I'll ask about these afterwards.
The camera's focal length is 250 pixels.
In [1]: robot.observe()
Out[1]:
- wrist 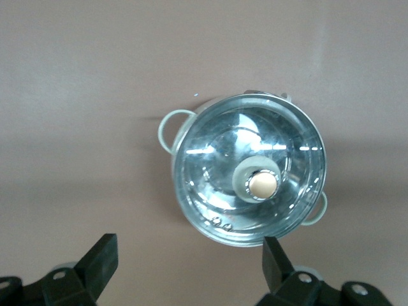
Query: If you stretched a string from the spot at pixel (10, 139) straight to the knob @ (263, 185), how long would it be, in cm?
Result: 47.0
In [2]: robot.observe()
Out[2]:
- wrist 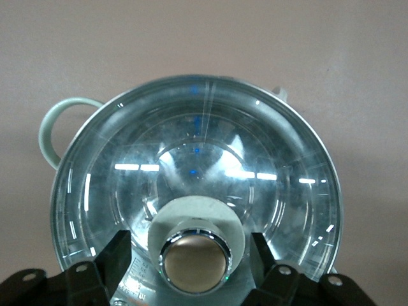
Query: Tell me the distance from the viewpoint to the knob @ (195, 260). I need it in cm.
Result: 14.8
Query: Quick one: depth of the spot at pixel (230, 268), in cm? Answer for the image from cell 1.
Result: 55.2
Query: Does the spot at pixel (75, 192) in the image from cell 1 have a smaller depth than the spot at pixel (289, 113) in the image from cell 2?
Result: No
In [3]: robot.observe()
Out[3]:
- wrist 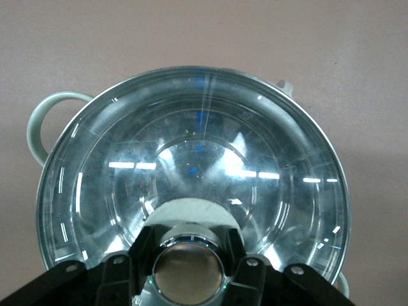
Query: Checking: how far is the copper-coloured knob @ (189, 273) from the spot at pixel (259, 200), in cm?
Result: 12.8
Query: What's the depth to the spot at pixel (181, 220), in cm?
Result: 15.6
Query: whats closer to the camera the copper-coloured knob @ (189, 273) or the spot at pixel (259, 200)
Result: copper-coloured knob @ (189, 273)
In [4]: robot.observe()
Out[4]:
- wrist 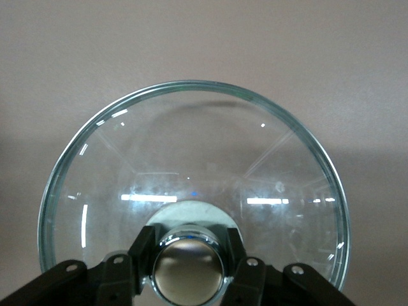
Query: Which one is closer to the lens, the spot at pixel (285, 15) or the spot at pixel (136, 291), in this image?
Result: spot at pixel (136, 291)
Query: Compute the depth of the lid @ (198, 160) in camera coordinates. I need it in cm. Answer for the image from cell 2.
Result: 28.0
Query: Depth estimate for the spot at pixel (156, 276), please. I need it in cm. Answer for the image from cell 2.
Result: 23.9
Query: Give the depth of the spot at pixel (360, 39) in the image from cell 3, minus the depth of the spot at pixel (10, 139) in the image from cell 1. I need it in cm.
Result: -16.4
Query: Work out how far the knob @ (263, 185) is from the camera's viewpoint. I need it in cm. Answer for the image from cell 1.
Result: 32.3
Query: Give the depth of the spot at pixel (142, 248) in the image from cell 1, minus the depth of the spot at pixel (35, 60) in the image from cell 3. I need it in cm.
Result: 22.2
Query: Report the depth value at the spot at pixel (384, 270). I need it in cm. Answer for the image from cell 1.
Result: 58.5
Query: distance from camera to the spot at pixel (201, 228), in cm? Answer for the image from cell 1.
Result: 38.2
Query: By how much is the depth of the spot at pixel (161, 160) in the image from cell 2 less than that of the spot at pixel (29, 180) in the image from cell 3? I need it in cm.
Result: 5.3
